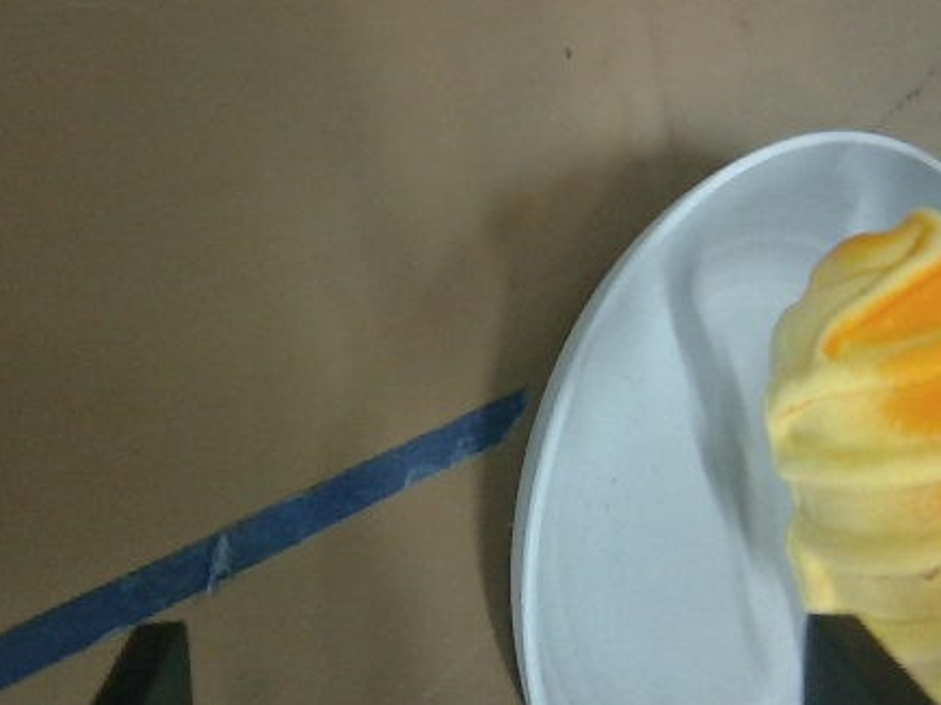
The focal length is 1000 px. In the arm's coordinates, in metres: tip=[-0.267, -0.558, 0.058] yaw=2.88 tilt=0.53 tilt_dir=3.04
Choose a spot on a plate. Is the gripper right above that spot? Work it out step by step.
Plate: at (656, 608)
Where the gripper would land: (328, 547)
Error right in the image ≈ 0.090 m
Error up in the image ≈ -0.031 m
Image right, in the arm's axes = (cos(yaw), sin(yaw)) = (cos(2.88), sin(2.88)) = (-0.966, 0.259)
Image up, in the arm's axes = (-sin(yaw), cos(yaw)) = (-0.259, -0.966)
Move = error right * image right + error up * image up = 0.090 * (-0.966, 0.259) + (-0.031) * (-0.259, -0.966) = (-0.079, 0.053) m
New position = tip + move = (-0.267, -0.558) + (-0.079, 0.053) = (-0.346, -0.505) m
Length of the move = sqrt((-0.079)^2 + 0.053^2) = 0.095 m
Lined up (within 0.02 m)? 0.095 >= 0.02, so no
